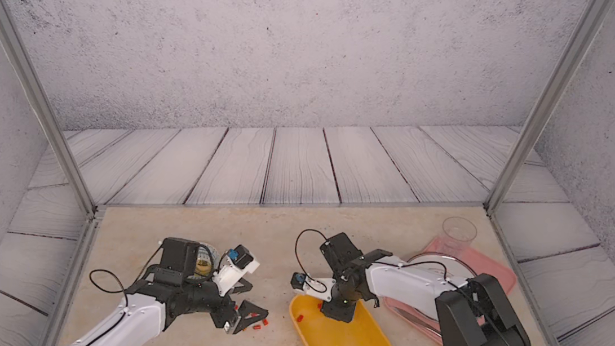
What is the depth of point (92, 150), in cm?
112.8
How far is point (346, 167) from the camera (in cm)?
118.0
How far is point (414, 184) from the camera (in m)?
1.229
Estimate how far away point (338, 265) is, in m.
0.814
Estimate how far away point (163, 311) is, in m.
0.628
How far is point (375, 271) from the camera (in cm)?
71.6
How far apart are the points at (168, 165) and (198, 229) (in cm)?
19.2
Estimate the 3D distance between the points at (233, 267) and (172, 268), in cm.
10.8
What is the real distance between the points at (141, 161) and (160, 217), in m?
0.168
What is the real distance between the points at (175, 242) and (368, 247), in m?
0.615
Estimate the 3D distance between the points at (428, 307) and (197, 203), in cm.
82.3
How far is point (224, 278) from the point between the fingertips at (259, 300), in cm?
11.1
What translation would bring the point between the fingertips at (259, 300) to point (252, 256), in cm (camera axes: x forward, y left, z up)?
-7.9, 1.2, 9.1
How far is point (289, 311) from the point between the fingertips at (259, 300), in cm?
12.4
